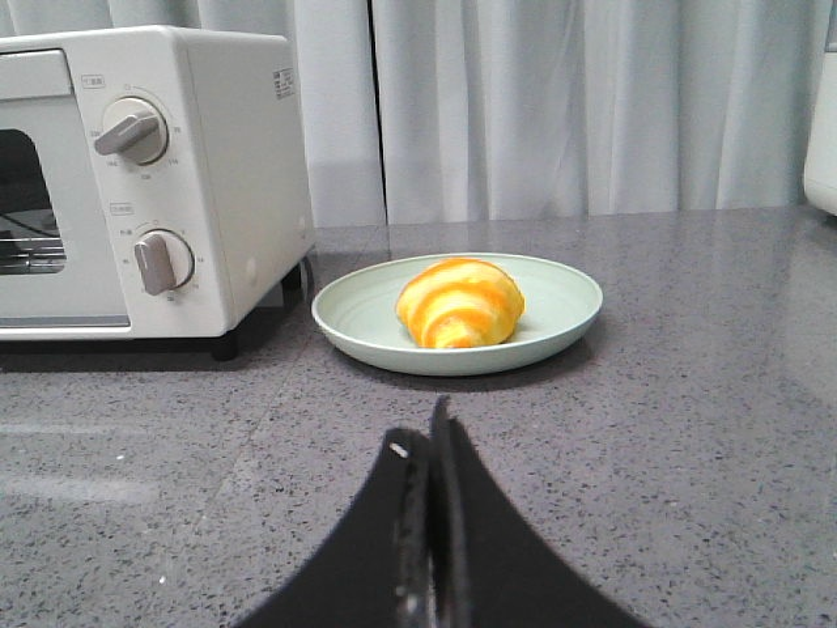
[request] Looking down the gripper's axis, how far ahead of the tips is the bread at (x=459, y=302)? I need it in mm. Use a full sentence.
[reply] The approach depth from the fingertips to the bread at (x=459, y=302) is about 266mm.
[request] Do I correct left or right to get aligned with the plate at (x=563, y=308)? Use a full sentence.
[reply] To bring the tool in line with the plate at (x=563, y=308), nudge it right.
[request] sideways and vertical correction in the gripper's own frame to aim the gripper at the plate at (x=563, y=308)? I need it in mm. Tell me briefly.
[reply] Move the gripper 99mm right and 95mm down.
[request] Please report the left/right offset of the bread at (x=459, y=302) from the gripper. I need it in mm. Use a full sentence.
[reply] To line the gripper up with the bread at (x=459, y=302), it needs to move 22mm right.
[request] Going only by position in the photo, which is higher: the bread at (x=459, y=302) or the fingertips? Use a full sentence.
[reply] In the photo, the bread at (x=459, y=302) appears higher than the fingertips.
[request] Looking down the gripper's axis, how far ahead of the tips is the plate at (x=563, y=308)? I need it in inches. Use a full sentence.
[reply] The remaining forward travel before the fingers are even with the plate at (x=563, y=308) is 12.9in.
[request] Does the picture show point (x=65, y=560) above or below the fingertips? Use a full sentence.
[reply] Point (x=65, y=560) appears below the fingertips in the picture.
